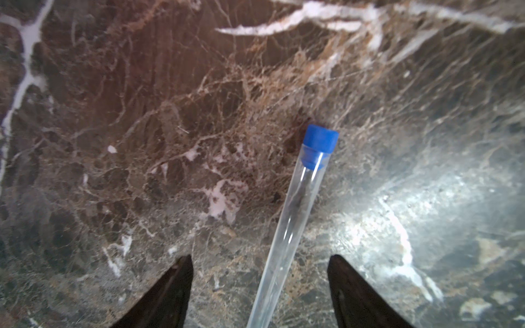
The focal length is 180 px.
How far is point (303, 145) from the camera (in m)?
0.103
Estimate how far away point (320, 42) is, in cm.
9.2
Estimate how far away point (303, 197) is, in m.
0.110
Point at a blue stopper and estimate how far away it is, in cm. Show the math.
Location: (320, 140)
Opposite edges: (311, 169), (324, 127)
Apparent size = sqrt((324 - 311)^2 + (169 - 127)^2) = 44 px
Physical size ≈ 2.2 cm
Distance from the camera = focal length * physical size / apparent size = 180 * 2.2 / 44 = 9.0 cm
